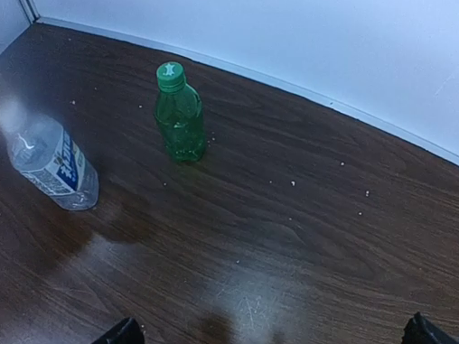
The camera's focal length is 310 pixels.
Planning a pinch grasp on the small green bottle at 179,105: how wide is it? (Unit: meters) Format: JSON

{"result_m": 0.056}

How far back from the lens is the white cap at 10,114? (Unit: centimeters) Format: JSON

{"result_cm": 21.7}

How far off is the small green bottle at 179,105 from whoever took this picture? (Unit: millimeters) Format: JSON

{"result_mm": 329}

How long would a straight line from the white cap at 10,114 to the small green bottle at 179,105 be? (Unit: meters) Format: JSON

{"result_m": 0.186}

